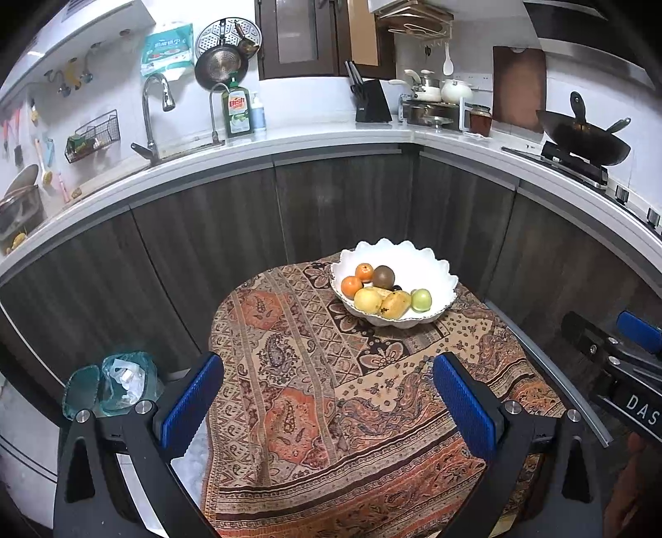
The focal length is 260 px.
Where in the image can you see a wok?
(583, 137)

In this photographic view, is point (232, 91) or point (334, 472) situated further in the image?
point (232, 91)

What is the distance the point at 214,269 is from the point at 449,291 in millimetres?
621

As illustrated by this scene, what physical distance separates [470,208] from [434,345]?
1.227ft

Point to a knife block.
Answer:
(372, 104)

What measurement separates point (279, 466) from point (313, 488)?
61 mm

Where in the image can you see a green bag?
(111, 385)

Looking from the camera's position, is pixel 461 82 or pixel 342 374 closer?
pixel 342 374

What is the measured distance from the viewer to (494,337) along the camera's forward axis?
44.7 cm

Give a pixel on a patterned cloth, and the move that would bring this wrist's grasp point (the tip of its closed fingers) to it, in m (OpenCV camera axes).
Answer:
(305,373), offset (-0.039, 0.128, 0.299)

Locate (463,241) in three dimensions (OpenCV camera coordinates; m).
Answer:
(0.376, -0.110, 0.634)

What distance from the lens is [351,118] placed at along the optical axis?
108.3cm

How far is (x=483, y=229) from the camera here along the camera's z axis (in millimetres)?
556

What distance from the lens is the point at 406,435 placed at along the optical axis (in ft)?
1.06

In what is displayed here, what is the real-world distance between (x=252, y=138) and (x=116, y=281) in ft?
1.92

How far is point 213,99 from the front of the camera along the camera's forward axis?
2.551ft

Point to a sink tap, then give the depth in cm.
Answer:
[147,117], 66.3 cm

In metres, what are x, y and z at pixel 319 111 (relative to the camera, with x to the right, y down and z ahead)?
(-0.041, -0.795, 1.016)

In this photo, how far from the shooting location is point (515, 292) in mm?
509

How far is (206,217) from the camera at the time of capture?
1.951 ft

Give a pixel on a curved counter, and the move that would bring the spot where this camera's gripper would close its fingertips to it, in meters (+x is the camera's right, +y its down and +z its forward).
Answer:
[289,141], offset (-0.094, -0.373, 0.420)

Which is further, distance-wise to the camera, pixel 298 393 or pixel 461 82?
pixel 461 82

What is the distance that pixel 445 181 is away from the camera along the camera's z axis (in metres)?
0.63
